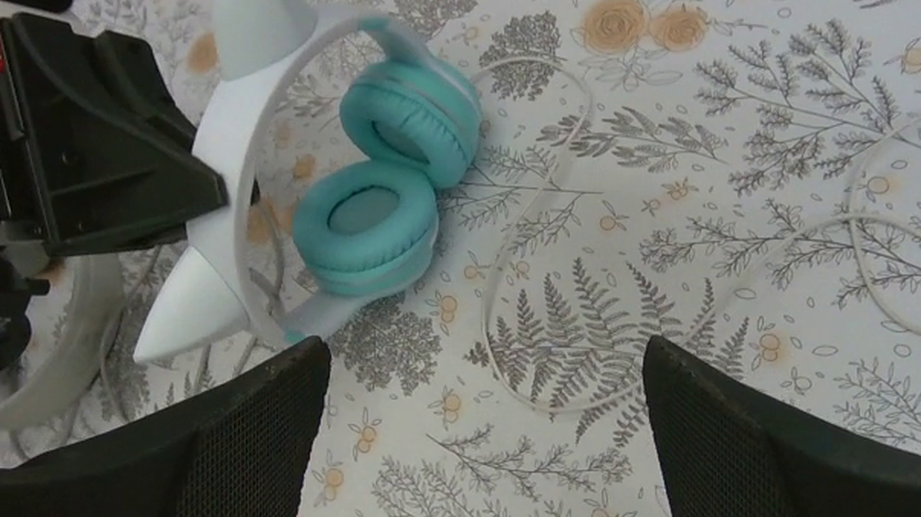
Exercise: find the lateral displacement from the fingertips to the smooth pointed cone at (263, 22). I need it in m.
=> 0.086 meters to the left
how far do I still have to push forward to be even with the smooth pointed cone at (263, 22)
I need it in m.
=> 0.140 meters
